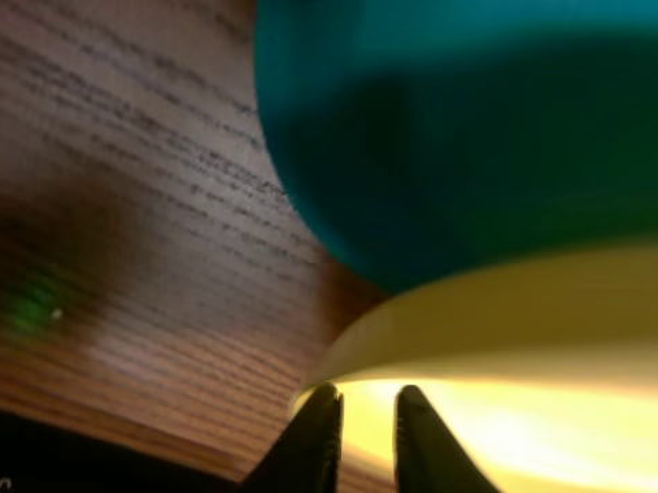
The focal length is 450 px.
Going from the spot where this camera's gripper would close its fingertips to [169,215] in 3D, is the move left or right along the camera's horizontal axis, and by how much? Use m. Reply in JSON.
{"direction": "left", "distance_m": 0.043}

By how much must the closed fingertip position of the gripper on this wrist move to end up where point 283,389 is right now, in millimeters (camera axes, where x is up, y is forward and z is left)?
(-14, 55, 23)

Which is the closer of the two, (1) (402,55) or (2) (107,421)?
(1) (402,55)

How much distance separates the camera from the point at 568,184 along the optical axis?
0.307ft

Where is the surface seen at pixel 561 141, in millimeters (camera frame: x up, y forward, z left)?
(22, 87, -48)

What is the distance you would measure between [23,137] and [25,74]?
0.014 meters

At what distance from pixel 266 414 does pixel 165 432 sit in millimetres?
40

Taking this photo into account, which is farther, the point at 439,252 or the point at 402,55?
the point at 439,252

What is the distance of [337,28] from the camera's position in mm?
76

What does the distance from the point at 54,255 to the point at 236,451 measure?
10.7 centimetres

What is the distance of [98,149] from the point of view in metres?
0.094

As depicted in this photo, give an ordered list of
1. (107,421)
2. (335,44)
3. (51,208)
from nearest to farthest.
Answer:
(335,44)
(51,208)
(107,421)

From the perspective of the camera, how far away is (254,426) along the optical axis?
0.166 metres

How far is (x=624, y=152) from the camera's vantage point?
0.289 feet

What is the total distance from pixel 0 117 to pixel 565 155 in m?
0.112

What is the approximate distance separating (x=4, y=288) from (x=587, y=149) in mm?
144

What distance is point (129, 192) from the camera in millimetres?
100

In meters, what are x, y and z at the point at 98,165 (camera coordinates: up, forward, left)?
(0.017, 0.096, 0.047)

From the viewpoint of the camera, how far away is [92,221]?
10.6cm

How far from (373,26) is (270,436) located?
0.149m

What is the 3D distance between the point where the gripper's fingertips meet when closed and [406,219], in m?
0.042

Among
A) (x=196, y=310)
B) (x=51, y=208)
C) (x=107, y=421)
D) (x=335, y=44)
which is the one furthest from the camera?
(x=107, y=421)

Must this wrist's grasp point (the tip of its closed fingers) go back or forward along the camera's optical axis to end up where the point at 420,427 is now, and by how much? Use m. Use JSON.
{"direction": "back", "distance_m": 0.024}

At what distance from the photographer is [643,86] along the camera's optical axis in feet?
0.261

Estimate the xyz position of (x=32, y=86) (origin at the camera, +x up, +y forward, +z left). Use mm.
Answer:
(29, 86, 54)

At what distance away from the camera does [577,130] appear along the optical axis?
86mm
